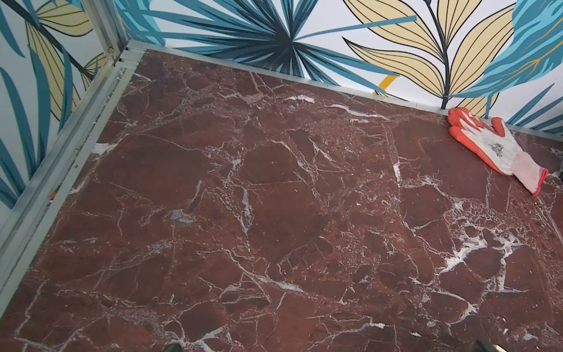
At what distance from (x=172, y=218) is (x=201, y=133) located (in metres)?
0.14

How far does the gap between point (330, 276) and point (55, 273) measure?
32.2 centimetres

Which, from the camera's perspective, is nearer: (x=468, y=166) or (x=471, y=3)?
(x=471, y=3)

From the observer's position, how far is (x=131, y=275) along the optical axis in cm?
37.2

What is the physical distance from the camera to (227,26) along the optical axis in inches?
21.66

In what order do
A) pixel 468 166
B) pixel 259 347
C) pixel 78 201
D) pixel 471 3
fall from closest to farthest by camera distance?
pixel 259 347 → pixel 78 201 → pixel 471 3 → pixel 468 166

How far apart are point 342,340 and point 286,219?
0.17 metres

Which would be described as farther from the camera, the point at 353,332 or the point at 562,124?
the point at 562,124

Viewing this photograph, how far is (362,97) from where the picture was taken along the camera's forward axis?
1.873 feet

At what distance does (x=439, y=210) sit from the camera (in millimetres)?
452

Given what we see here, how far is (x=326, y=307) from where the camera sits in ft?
1.19

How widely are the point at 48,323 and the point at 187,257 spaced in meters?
0.14

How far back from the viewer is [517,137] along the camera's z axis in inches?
22.24

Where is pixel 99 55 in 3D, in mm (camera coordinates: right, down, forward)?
(-321, -202, 590)

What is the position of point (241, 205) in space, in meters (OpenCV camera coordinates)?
(-0.054, 0.040, 0.429)

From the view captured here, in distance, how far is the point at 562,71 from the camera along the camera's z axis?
0.50m

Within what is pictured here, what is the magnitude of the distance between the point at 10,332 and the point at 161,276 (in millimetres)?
140

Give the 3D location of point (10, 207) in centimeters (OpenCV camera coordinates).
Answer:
(-35.7, 4.1, 44.9)

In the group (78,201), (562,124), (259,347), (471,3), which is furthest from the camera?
(562,124)

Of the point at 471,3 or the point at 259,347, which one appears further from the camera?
the point at 471,3

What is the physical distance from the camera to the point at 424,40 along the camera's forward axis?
0.51 meters

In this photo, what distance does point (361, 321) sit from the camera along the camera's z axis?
35.7 centimetres

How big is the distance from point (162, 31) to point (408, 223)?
0.54m
